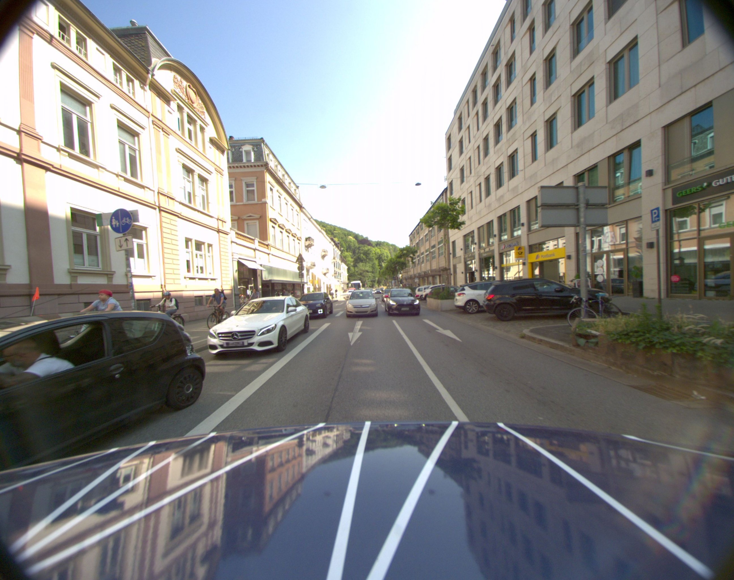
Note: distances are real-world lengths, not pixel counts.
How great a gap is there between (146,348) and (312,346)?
461 cm

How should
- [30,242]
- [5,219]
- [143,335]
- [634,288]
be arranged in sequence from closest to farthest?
[143,335], [5,219], [30,242], [634,288]

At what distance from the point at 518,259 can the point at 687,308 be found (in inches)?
489

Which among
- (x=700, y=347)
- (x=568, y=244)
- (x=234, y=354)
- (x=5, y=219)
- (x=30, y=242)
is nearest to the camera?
(x=700, y=347)

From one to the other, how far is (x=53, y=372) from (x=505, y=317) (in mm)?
11491

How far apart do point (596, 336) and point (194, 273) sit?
1807 cm

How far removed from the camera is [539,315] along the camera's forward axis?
979cm

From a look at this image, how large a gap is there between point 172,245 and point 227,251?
204 inches

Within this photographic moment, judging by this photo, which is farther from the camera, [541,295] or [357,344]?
[541,295]

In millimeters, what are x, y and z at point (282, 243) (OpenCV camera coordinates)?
(-10431, -6047, 31382)

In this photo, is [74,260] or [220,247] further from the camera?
[220,247]

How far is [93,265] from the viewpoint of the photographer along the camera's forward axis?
32.5ft

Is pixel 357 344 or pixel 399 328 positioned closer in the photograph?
pixel 357 344

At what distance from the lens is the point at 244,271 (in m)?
23.9

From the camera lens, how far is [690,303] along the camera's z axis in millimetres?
10504

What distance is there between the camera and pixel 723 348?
139 inches

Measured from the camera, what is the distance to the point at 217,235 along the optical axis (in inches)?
695

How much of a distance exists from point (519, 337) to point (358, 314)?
7200 mm

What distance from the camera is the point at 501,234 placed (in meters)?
26.0

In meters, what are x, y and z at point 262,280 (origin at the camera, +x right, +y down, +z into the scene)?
(-9.86, -1.18, 24.11)

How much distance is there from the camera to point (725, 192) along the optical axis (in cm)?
945

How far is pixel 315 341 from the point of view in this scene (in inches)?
334

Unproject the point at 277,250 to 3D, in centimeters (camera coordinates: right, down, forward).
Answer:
(-1024, -473, 2893)
